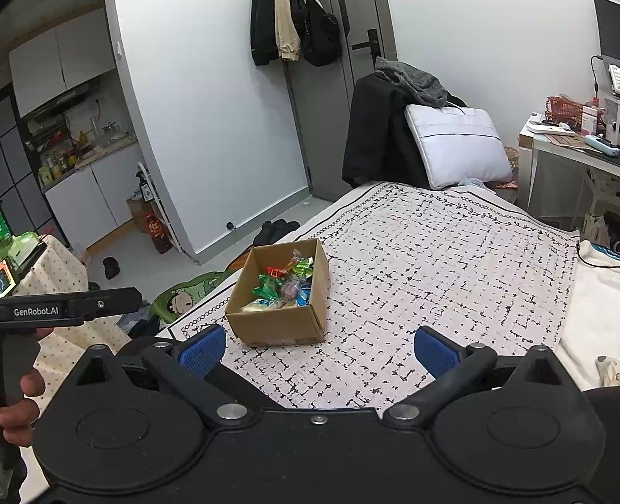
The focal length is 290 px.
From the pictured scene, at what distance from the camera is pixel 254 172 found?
1639mm

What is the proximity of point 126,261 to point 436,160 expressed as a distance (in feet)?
6.56

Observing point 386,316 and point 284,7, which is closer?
point 386,316

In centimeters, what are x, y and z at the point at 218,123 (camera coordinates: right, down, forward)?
(-48.3, -67.3, 138.7)

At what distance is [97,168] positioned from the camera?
1.88 meters

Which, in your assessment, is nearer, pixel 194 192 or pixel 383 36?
pixel 383 36

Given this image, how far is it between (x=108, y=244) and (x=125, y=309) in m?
2.49

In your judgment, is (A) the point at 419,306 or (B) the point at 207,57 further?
(B) the point at 207,57

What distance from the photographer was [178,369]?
0.07 m

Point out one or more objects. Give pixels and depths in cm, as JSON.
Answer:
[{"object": "snacks", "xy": [283, 285], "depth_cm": 55.5}, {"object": "box", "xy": [279, 325], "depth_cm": 45.7}]

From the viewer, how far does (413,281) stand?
0.54m

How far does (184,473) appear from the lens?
37mm

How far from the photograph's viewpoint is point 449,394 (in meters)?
0.06

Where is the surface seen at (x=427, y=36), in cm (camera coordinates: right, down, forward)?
(46.5, -86.7, 87.5)

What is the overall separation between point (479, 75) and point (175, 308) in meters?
1.65

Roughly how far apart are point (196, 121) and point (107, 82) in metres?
1.76

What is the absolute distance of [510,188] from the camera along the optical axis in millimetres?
800

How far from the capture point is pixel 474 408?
5.1 cm
